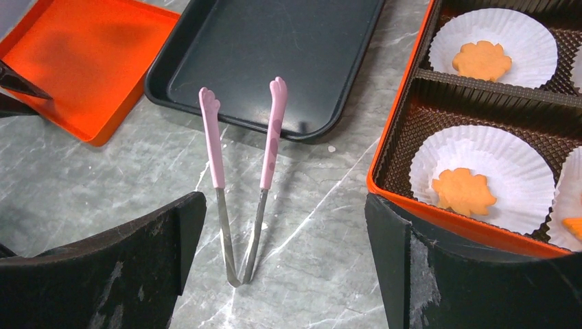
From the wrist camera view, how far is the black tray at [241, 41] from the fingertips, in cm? About 27.6 cm straight-line.
